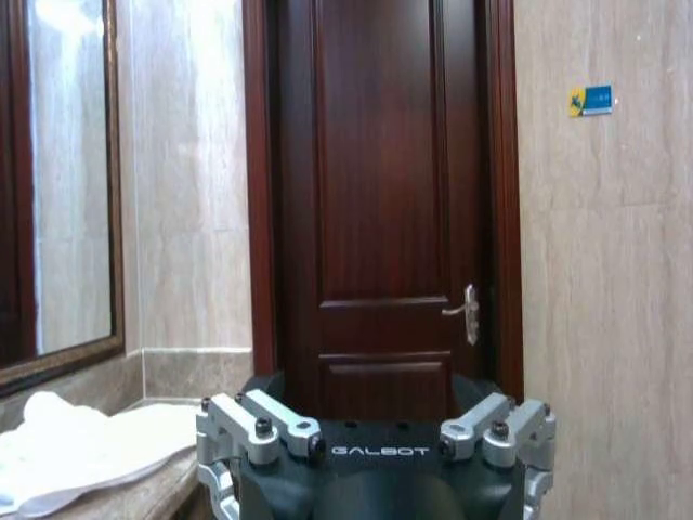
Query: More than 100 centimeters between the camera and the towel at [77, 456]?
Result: No
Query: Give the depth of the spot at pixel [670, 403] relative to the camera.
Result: 102.8 centimeters
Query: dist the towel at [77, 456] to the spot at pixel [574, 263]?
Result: 129.4 centimeters
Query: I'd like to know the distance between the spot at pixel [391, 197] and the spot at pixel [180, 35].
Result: 81.3 centimeters
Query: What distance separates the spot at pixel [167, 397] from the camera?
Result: 113.3 centimeters
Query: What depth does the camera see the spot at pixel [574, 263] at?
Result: 105.1 centimeters
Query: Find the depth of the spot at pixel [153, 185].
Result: 116.8 centimeters
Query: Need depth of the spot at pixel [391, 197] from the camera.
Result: 119.9 centimeters
